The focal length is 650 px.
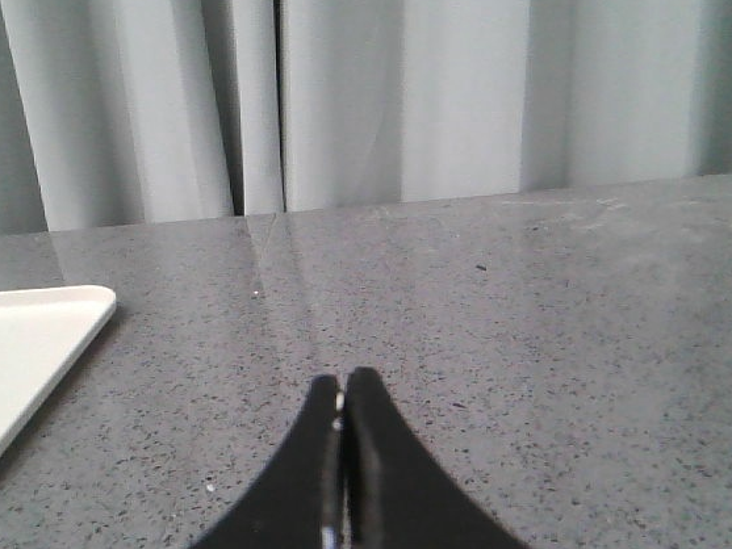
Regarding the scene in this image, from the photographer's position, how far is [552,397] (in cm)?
31.6

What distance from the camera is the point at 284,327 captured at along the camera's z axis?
1.328ft

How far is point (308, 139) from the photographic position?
623 mm

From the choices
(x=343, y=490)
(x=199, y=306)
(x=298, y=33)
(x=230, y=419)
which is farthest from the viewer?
(x=298, y=33)

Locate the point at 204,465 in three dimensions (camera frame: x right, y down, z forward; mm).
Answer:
(-70, 83, 284)

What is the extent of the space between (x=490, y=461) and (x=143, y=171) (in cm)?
49.8

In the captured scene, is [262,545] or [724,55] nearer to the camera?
[262,545]

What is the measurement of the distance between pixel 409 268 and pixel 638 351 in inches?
7.05

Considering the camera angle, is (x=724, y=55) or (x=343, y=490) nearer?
(x=343, y=490)

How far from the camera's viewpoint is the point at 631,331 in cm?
37.1

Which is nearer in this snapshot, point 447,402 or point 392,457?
point 392,457

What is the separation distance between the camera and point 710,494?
251 mm

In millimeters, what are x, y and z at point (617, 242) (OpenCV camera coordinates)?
(191, -25, 504)

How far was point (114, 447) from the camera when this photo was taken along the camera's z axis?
300 mm

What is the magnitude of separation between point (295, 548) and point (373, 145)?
625 mm

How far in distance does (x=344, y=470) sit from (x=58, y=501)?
0.23m

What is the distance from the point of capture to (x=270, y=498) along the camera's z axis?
0.248ft

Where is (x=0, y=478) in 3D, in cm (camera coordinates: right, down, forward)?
(-16.0, 8.9, 28.4)

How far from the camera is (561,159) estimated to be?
0.69 meters

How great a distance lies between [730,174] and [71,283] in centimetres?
63.9

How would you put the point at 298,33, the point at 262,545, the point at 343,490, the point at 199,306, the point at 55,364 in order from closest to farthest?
1. the point at 262,545
2. the point at 343,490
3. the point at 55,364
4. the point at 199,306
5. the point at 298,33

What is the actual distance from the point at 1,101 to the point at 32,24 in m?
0.10

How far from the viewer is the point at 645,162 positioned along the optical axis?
67.3 cm
